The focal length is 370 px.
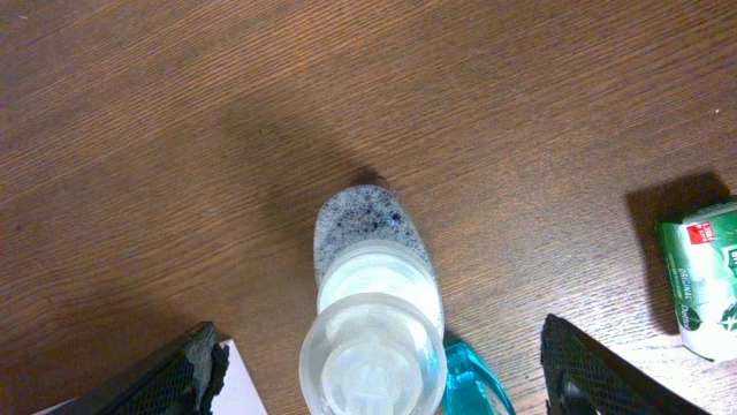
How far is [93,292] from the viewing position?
0.873 feet

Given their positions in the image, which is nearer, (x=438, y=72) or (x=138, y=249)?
(x=438, y=72)

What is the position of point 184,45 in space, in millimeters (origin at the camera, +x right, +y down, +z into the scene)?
(-120, -107, 246)

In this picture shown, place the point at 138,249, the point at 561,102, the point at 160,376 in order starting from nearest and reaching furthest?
the point at 160,376 → the point at 561,102 → the point at 138,249

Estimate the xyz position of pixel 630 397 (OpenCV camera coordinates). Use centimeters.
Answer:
(4.5, 3.3, 6.3)

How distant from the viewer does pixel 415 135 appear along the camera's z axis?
0.797 ft

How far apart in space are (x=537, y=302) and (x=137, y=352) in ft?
0.932

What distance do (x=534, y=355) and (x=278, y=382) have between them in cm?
18.0

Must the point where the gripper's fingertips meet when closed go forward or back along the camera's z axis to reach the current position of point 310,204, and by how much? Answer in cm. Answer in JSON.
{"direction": "forward", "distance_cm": 15.6}

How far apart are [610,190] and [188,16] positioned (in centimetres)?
29.8

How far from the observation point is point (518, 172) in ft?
0.792

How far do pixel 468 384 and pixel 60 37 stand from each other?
352 millimetres

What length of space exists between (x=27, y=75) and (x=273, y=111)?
174 mm

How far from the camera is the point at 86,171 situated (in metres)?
0.258

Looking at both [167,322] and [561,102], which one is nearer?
[561,102]

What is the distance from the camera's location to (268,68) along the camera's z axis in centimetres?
24.4

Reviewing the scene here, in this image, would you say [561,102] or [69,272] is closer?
[561,102]

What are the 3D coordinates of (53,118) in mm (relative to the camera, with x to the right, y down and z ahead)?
(-216, -61, 256)

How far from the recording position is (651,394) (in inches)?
2.37

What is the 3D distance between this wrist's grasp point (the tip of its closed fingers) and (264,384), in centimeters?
20.7

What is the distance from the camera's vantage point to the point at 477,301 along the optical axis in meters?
0.251

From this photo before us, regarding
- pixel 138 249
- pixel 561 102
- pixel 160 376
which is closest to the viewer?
pixel 160 376

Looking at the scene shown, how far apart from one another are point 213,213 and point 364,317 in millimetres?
197

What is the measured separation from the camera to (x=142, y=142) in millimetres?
254

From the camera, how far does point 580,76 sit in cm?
23.4

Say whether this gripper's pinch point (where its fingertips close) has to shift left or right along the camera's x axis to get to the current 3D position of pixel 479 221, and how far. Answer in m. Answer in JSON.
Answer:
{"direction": "right", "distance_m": 0.075}

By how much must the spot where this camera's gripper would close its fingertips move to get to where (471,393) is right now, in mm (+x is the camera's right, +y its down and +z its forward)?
(65, 79, 131)
